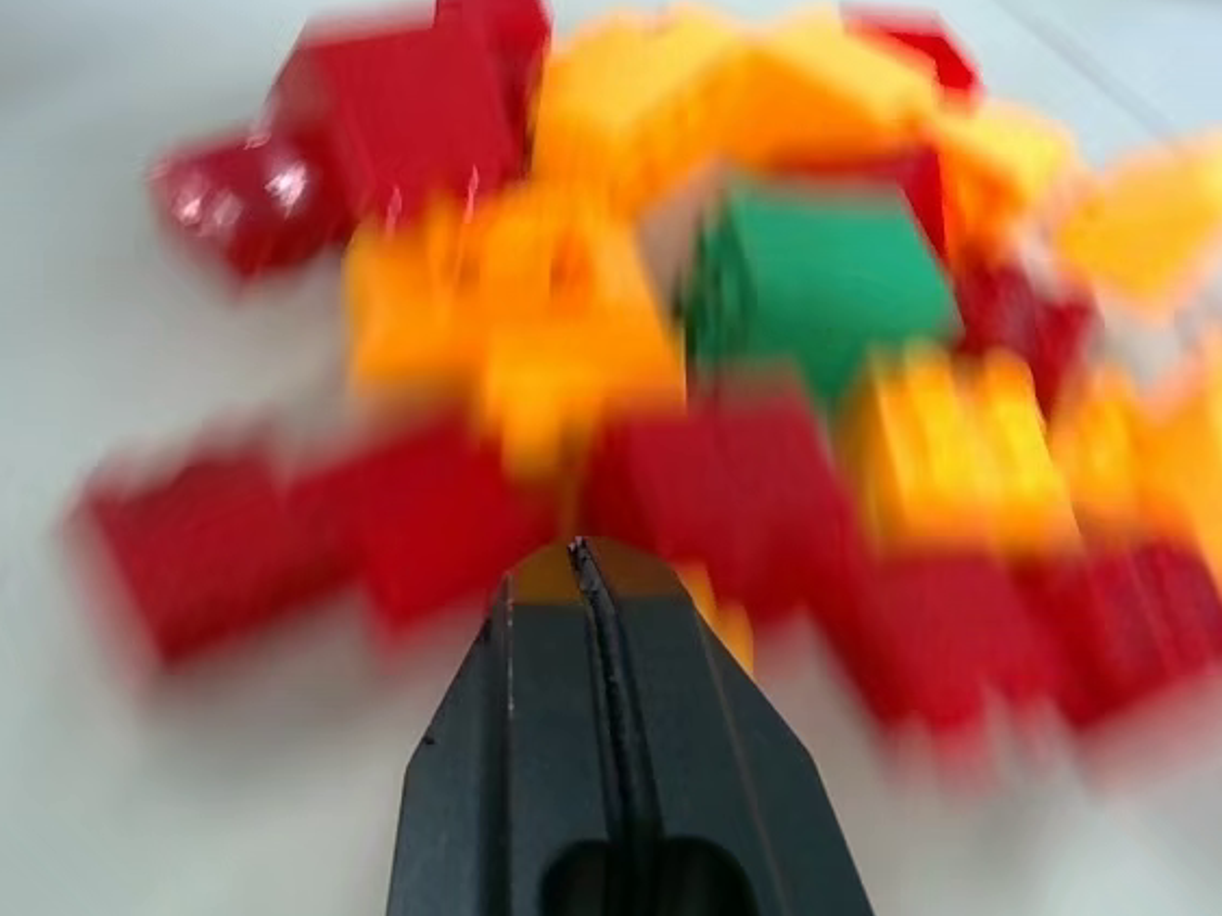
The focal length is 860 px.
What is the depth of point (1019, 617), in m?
0.120
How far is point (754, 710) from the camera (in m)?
0.067
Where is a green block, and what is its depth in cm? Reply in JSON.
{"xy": [812, 283], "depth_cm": 13.8}
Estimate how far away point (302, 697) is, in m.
0.116
